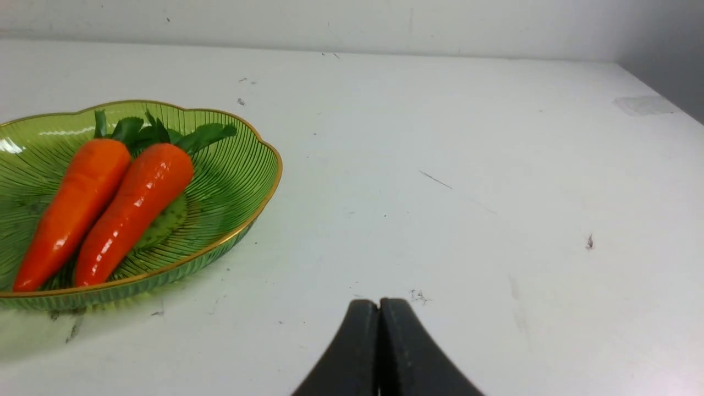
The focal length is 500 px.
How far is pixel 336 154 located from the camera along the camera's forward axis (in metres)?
0.479

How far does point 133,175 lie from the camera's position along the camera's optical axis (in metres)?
0.343

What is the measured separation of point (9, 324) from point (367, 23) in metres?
0.589

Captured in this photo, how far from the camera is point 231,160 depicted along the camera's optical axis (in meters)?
0.418

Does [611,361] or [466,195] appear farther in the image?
[466,195]

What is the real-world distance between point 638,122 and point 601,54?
24.4cm

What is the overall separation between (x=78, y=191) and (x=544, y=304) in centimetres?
31.3

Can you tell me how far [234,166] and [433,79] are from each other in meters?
0.344

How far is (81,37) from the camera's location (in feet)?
2.328

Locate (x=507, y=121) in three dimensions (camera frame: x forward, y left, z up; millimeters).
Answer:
(561, -163, 96)

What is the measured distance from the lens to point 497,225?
0.399 meters

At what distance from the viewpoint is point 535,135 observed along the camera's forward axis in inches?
21.14

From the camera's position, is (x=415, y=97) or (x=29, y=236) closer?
(x=29, y=236)

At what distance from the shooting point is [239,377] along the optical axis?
0.270 meters

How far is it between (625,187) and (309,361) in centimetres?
33.9

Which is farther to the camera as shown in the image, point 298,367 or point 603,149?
point 603,149

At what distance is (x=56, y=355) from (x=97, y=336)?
0.83 inches

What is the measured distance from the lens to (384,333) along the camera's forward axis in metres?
0.097

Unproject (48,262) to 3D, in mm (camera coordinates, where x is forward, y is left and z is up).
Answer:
(293, 184, -32)

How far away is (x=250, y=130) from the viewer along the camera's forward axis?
0.417 meters

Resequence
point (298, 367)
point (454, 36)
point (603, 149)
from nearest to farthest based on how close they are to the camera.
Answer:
point (298, 367), point (603, 149), point (454, 36)

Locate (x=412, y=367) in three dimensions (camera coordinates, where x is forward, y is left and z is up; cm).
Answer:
(8.3, -0.8, -2.7)

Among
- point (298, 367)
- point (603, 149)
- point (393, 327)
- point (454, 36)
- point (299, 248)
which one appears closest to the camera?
point (393, 327)
